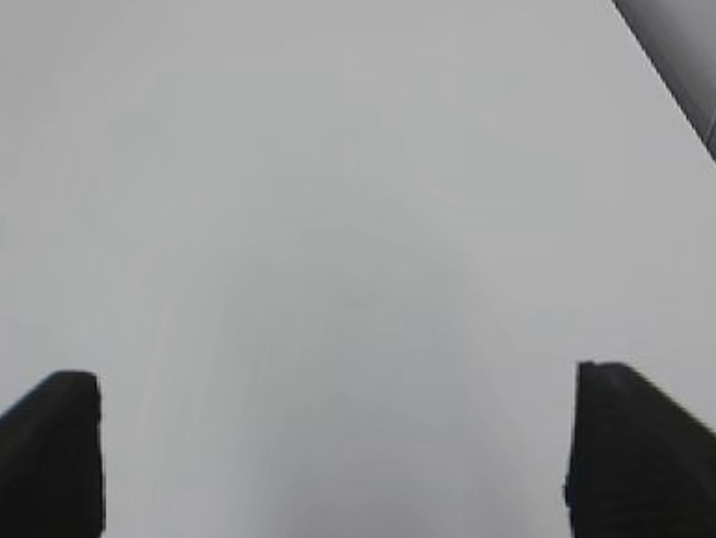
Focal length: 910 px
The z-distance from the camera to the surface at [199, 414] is 36.4 centimetres.
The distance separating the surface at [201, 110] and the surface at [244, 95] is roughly 2.3 centimetres.
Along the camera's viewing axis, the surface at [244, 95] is 46.6 centimetres out.
